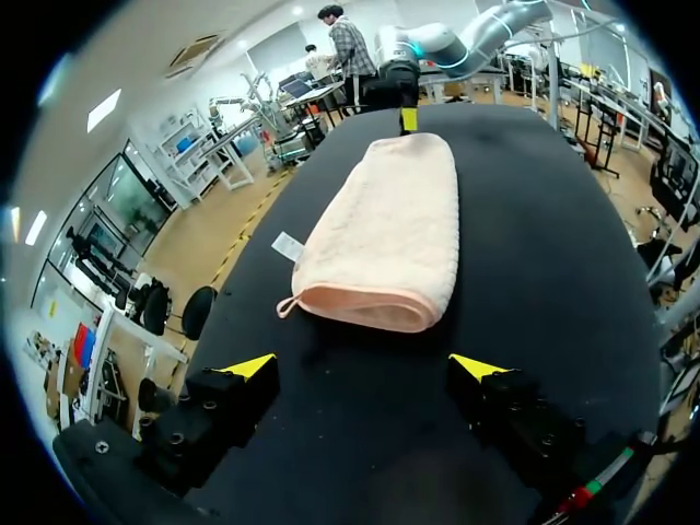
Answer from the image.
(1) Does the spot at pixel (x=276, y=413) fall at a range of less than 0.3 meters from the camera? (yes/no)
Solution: Yes
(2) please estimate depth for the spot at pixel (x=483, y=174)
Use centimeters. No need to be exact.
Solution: Depth: 33 centimeters.
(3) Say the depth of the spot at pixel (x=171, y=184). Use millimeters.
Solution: Close to 2894 millimeters.
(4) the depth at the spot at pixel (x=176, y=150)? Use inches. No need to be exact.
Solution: It's roughly 101 inches from the lens.
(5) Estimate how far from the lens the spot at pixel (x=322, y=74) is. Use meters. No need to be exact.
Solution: 2.60 meters, roughly.
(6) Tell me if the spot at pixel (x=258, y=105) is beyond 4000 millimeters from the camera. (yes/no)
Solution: No
